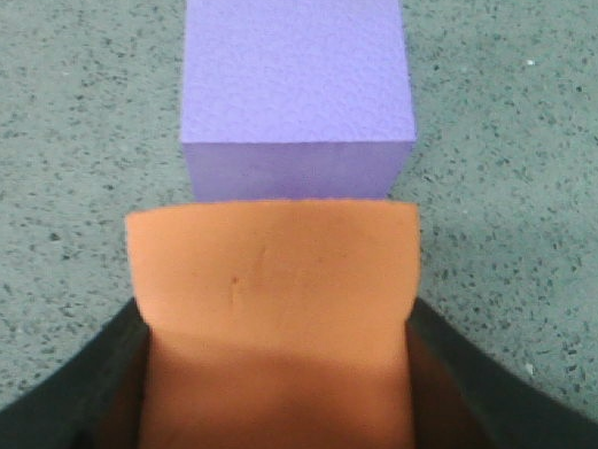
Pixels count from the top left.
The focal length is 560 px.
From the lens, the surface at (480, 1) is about 234 mm away.
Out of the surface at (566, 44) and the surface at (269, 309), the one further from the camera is the surface at (566, 44).
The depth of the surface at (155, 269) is 103 mm.
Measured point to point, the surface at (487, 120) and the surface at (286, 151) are 104 mm apart.
